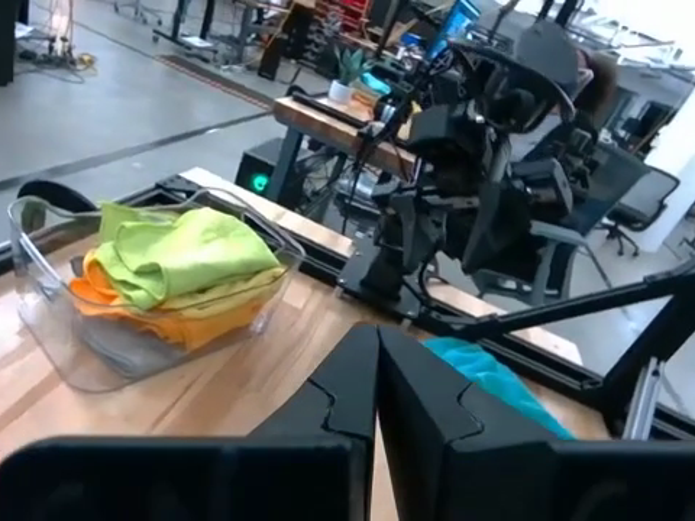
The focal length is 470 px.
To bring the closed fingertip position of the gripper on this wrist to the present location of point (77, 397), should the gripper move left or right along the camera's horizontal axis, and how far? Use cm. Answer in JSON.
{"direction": "left", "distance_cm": 23.9}

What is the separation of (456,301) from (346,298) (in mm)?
182

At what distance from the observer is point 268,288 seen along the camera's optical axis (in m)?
0.500

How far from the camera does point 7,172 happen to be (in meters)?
2.306

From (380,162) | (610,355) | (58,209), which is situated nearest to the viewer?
(58,209)

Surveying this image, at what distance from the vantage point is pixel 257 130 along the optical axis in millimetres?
4359

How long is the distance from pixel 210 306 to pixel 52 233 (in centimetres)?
24.3

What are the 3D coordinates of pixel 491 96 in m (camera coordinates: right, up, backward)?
(0.132, 0.151, -0.432)

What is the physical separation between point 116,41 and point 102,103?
6.571 feet

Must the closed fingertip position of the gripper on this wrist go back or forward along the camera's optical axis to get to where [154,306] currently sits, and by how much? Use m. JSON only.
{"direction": "forward", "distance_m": 0.314}

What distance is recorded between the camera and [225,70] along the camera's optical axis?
5.483 metres

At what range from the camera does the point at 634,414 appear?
1.998 feet

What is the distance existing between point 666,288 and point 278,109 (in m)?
1.450

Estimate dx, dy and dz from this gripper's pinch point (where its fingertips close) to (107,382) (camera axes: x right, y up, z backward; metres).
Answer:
(-0.224, -0.090, -0.305)

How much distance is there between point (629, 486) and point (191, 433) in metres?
0.424

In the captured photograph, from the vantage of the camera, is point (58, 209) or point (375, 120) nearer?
point (58, 209)

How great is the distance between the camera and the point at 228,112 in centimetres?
455.7

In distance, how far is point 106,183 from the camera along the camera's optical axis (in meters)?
2.594

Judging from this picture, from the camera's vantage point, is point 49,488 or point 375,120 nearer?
point 49,488

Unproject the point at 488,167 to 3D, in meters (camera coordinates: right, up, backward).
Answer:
(0.132, 0.088, -0.442)

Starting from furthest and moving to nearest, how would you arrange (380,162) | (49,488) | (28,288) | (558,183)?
(380,162)
(28,288)
(558,183)
(49,488)

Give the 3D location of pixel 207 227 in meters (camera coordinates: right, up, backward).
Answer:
(-0.158, 0.037, -0.527)

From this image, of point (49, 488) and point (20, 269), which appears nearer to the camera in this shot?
point (49, 488)

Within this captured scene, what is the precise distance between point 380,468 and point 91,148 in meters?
3.030

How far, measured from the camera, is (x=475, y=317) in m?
0.706

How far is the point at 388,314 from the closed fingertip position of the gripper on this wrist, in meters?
0.588

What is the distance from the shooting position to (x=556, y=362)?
2.320ft
